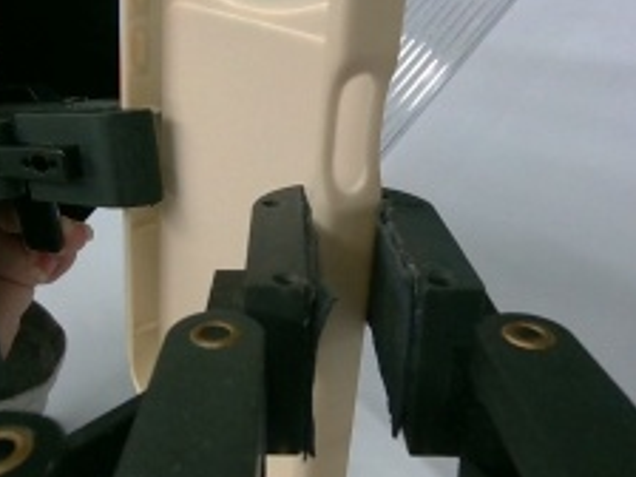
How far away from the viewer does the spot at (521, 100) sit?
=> About 28.9 centimeters
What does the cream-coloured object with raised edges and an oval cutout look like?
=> A phone case
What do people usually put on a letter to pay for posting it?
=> A postage stamp
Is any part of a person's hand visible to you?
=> Yes, part of a hand can be seen at the left edge.
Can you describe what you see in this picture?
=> Black gripper jaws are closed around the edge of a cream phone case, with another black gripper and part of a hand at the left, and a clear ridged strip behind it on a pale surface.
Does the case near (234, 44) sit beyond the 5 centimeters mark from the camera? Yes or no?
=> Yes
